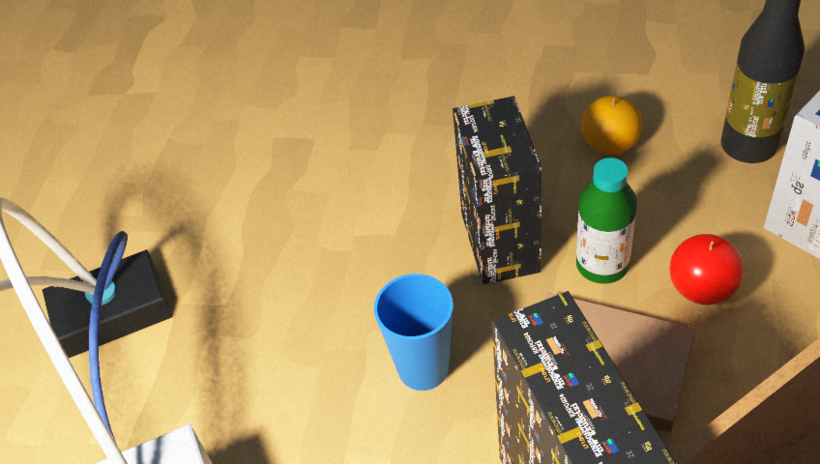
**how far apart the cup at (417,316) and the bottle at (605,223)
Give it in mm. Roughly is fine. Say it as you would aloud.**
one hundred ninety-three millimetres

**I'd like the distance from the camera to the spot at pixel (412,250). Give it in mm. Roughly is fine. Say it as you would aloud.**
one thousand fifty-three millimetres

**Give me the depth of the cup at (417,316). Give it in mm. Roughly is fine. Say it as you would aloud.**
nine hundred forty-one millimetres

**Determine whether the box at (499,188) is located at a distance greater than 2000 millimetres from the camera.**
no

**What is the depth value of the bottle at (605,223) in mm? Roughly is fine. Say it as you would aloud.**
nine hundred thirty-two millimetres

